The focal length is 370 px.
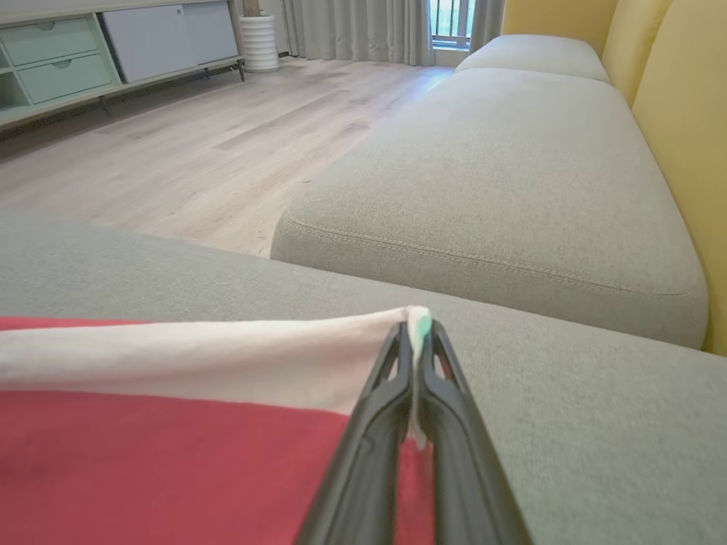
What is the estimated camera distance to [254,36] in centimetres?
293.2

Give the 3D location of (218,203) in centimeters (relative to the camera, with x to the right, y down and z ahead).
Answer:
(-47.5, -22.4, 132.6)

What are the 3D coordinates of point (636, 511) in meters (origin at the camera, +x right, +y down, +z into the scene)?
(0.133, 0.117, 0.156)

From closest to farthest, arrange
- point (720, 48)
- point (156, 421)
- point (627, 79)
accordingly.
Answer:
point (156, 421), point (720, 48), point (627, 79)

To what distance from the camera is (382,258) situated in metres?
0.455

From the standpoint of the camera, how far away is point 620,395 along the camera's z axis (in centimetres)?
21.4

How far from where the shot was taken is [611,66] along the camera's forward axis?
150.1 centimetres

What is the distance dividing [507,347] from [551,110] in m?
0.716

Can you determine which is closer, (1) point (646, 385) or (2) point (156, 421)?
(2) point (156, 421)

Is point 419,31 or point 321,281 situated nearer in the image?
point 321,281

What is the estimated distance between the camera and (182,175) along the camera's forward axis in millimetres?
1525

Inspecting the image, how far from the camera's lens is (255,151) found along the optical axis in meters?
1.718

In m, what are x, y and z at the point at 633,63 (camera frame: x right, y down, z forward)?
(0.870, -0.681, 1.136)

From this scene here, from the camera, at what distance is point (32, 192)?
148.1 centimetres

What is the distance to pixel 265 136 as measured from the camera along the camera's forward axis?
6.124ft

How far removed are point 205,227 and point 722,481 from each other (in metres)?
1.257

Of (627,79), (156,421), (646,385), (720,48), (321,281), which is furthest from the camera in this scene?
(627,79)

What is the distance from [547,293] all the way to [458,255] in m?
0.107

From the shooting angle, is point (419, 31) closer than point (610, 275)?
No

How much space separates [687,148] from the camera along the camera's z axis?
0.577m

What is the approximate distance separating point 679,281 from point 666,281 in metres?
0.017

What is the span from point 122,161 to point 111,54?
0.759 metres

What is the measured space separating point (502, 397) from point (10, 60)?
2315mm
